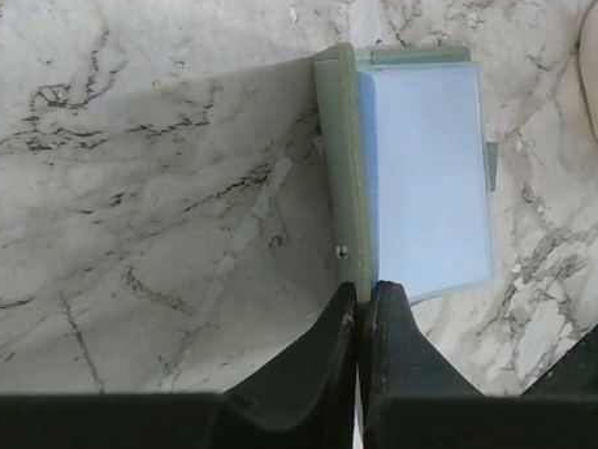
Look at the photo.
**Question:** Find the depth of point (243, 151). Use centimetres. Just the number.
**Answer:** 18.0

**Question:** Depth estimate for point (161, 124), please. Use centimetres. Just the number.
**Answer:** 16.3

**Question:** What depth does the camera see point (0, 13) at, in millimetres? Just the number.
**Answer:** 137

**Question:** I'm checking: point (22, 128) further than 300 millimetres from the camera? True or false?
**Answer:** false

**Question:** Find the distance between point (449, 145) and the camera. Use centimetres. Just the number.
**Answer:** 21.0

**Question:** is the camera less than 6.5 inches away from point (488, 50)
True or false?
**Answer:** false

